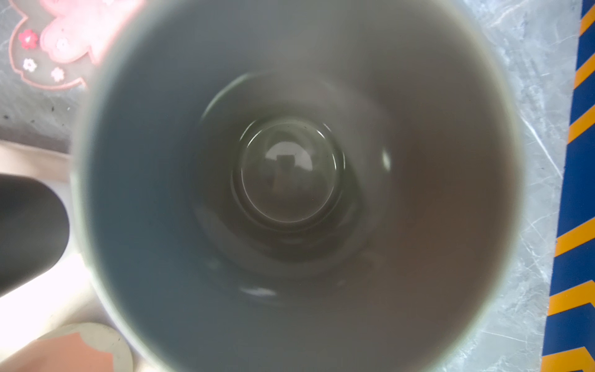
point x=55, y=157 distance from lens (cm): 18.3
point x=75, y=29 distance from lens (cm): 19.2
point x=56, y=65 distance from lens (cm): 19.0
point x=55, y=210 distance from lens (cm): 15.2
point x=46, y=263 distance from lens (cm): 14.7
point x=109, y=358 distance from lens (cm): 16.3
